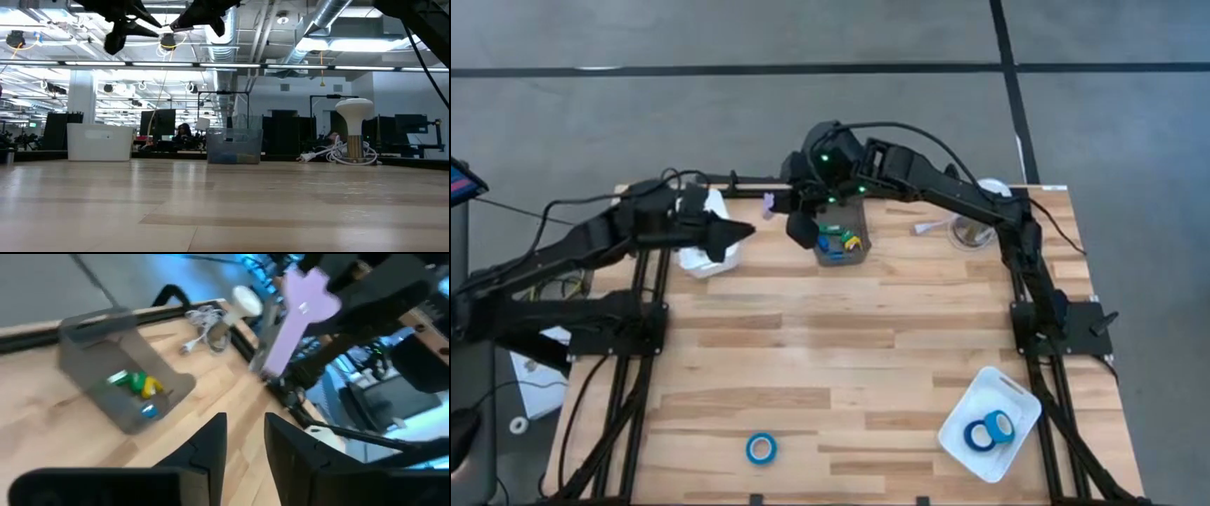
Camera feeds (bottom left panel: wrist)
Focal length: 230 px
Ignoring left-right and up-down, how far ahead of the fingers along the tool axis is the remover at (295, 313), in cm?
2.1 centimeters

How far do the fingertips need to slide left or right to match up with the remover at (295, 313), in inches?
Right 0.9 inches

